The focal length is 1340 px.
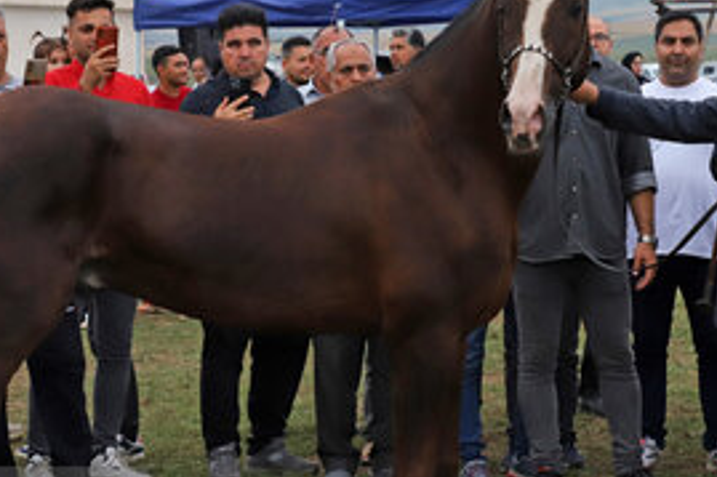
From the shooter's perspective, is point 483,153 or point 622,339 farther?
point 622,339

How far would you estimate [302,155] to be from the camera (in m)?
4.93

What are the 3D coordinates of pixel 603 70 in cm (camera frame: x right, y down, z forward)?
(127, -87, 693)

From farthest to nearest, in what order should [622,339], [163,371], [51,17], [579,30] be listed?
1. [51,17]
2. [163,371]
3. [622,339]
4. [579,30]

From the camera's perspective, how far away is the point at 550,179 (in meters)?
6.87

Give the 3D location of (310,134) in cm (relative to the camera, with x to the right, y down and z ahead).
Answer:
(-18, -39, 499)

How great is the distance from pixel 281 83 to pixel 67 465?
94.6 inches

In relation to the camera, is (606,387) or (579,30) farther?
(606,387)

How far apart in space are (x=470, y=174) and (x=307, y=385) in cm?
570

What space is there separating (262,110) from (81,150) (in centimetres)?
283

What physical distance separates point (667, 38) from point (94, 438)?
12.8 ft

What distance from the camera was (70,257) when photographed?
4725mm

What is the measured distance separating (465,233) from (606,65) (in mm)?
2547

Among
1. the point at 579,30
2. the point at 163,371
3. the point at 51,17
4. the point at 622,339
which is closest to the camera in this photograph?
the point at 579,30

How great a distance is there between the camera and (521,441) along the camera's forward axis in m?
7.61

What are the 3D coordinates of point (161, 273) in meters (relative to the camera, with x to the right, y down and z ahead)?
(-0.71, 0.13, 4.88)

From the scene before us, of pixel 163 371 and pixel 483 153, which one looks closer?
pixel 483 153

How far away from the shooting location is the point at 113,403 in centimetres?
746

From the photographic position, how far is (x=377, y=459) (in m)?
7.49

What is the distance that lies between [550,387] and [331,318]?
2.34 m

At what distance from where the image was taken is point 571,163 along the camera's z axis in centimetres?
686

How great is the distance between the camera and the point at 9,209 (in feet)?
15.0

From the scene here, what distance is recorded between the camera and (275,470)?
7795 mm
